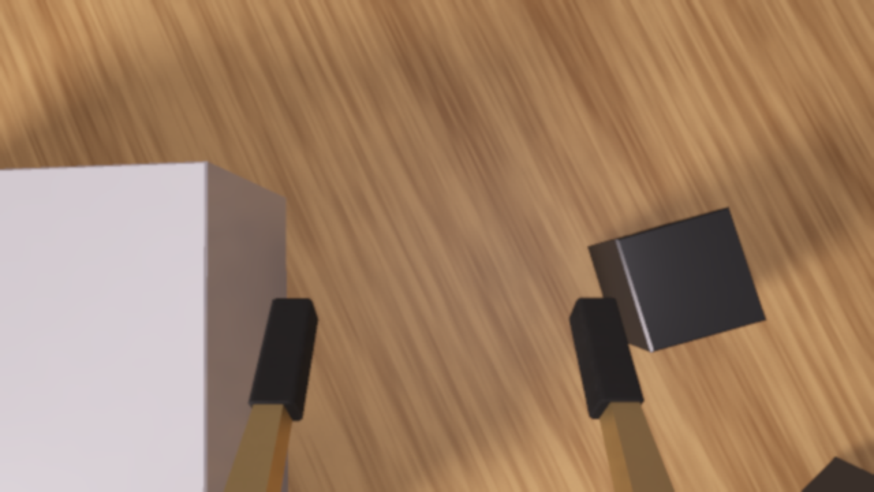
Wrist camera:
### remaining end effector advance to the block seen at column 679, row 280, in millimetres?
about 45 millimetres

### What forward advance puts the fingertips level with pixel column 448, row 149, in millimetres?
about 128 millimetres

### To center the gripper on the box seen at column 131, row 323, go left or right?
left

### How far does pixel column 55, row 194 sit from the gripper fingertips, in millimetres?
about 146 millimetres

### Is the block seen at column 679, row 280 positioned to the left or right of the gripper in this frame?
right

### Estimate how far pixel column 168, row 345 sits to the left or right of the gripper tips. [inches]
left 3.6 inches

